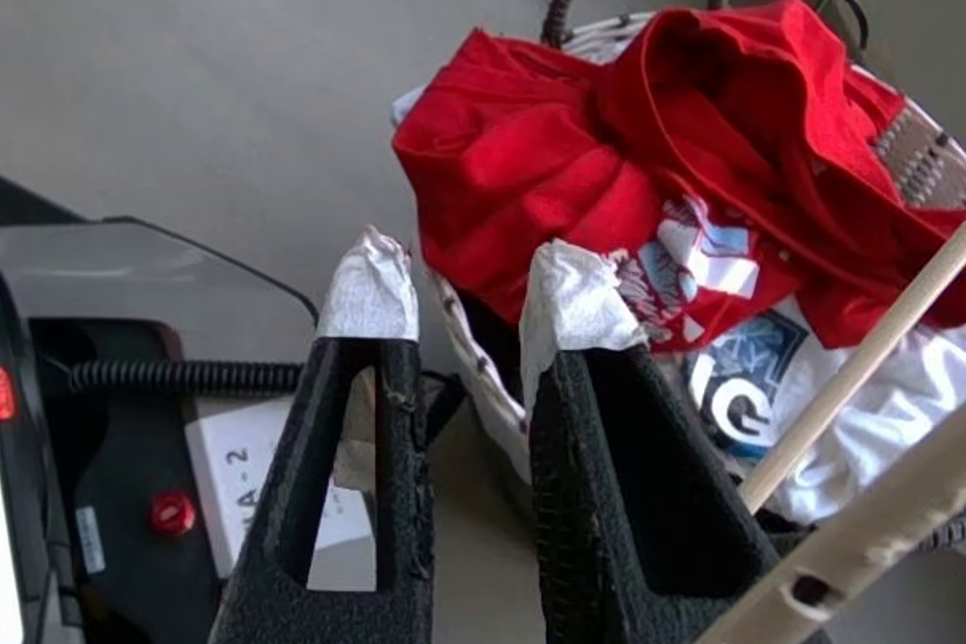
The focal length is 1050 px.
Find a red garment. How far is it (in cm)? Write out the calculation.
Location: (730, 115)
Edges: (421, 212), (881, 166)
Span in pixels = sqrt((881 - 421)^2 + (212 - 166)^2) = 462 px
Actual span: about 26.8 cm
Depth = focal length * actual span / span in pixels = 1050 * 26.8 / 462 = 60.9 cm
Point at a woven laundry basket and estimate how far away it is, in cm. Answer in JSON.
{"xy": [934, 171], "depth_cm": 67.4}
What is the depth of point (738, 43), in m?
0.605
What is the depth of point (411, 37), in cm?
110.3
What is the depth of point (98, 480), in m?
0.684
